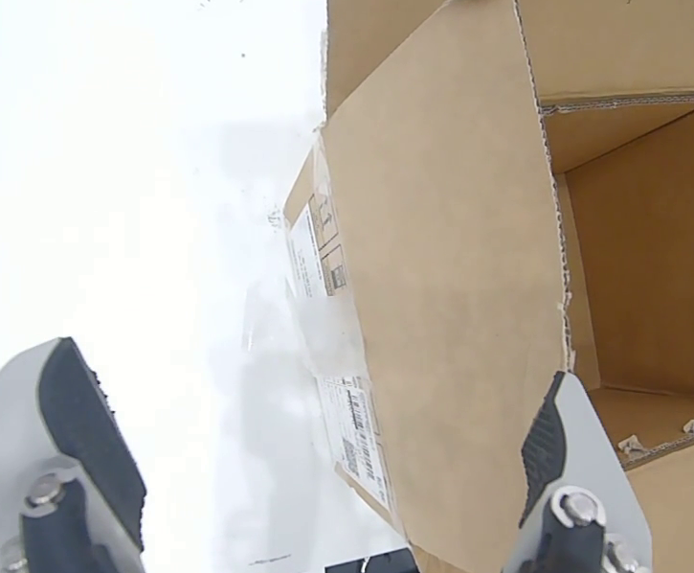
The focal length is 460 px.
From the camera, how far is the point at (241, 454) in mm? 375 millimeters
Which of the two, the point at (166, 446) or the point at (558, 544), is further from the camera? the point at (166, 446)
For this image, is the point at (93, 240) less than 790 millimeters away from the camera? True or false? true
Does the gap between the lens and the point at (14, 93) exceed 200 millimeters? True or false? true
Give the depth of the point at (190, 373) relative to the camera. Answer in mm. 372 millimeters
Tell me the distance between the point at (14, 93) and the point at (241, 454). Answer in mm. 344 millimeters
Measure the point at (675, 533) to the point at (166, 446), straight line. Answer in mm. 366 millimeters
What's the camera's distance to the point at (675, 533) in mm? 262 millimeters
